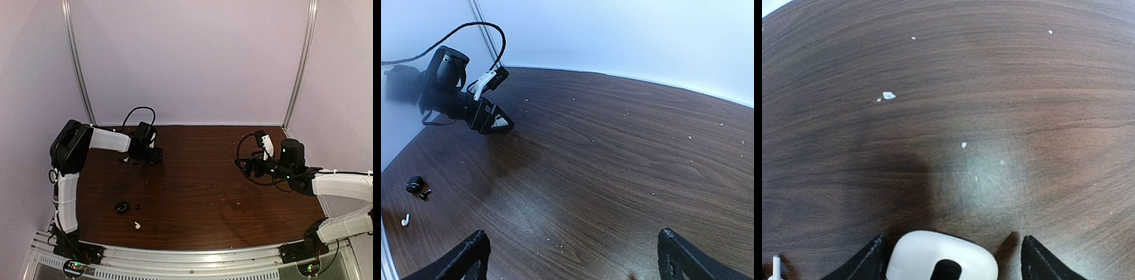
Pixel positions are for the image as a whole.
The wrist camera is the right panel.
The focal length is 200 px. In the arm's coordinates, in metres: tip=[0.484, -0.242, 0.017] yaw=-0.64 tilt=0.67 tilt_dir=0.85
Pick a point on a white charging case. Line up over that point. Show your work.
White charging case: pixel (919, 253)
Spot straight below the gripper: (955, 247)
Error right in the picture ≈ -0.018 m
Error up in the picture ≈ -0.002 m
Picture right, in the arm's axes = (cos(yaw), sin(yaw)) = (cos(-0.64), sin(-0.64)) = (0.802, -0.597)
Picture up, in the arm's axes = (-sin(yaw), cos(yaw)) = (0.597, 0.802)
Move = error right × picture right + error up × picture up = -0.018 × (0.802, -0.597) + (-0.002) × (0.597, 0.802) = (-0.016, 0.009) m
New position = tip + move = (0.484, -0.242) + (-0.016, 0.009) = (0.468, -0.233) m
Length of the move = √((-0.016)² + 0.009²) = 0.018 m
Already lined up (within 0.02 m)? 0.018 < 0.02, so yes
